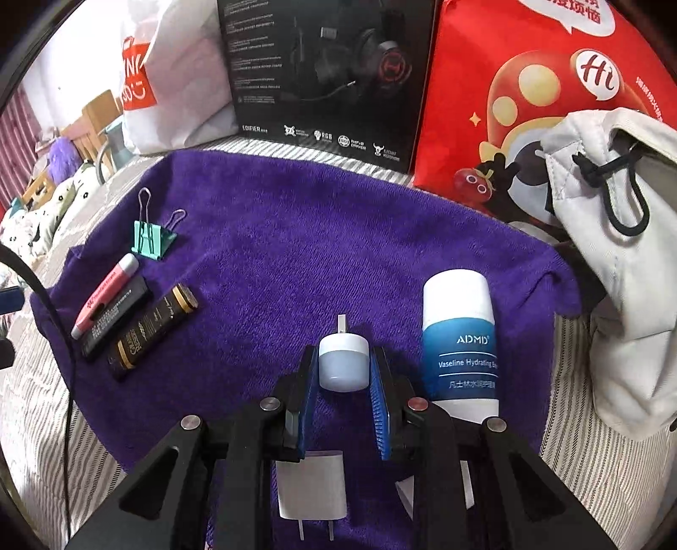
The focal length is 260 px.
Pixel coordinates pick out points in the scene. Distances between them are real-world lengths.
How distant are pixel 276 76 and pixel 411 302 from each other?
9.28 inches

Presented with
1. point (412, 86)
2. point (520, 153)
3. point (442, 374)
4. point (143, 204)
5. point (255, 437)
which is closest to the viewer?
point (255, 437)

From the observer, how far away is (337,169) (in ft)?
0.519

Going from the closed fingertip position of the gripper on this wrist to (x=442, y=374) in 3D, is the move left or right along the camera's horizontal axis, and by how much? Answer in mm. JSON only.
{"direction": "right", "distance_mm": 38}

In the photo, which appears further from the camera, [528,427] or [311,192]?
[311,192]

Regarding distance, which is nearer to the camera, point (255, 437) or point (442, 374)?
point (255, 437)

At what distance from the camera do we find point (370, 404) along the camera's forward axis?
0.117 meters

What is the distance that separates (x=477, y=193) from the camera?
0.173 metres

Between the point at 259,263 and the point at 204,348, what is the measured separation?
2.51 inches

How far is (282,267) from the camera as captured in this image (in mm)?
158

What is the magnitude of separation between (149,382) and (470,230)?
215 mm

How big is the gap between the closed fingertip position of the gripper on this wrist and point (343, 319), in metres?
0.021

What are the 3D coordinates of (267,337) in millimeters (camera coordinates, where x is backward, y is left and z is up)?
(-135, 42, -27)

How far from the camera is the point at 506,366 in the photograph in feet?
0.384

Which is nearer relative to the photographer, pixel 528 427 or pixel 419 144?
pixel 528 427

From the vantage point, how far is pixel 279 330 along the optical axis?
137mm

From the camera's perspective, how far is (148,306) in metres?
0.142

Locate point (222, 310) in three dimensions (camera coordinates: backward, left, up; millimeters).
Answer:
(-143, 73, -13)

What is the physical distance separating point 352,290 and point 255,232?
0.082m

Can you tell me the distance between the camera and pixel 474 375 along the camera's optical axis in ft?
0.295

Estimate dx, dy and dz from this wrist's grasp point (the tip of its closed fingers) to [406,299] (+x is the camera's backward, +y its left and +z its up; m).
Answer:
(-0.017, -0.035, 0.030)

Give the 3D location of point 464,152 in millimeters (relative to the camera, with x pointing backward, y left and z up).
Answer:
(-155, -87, 98)

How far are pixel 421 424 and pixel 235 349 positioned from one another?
104mm

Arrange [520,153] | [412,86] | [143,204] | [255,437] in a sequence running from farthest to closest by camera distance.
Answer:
[143,204] → [412,86] → [520,153] → [255,437]

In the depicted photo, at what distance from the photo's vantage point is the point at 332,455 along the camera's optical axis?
0.084 metres

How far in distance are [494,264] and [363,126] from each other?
0.158 metres

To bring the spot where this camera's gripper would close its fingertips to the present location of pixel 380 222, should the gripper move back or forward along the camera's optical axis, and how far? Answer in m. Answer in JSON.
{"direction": "forward", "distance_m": 0.032}
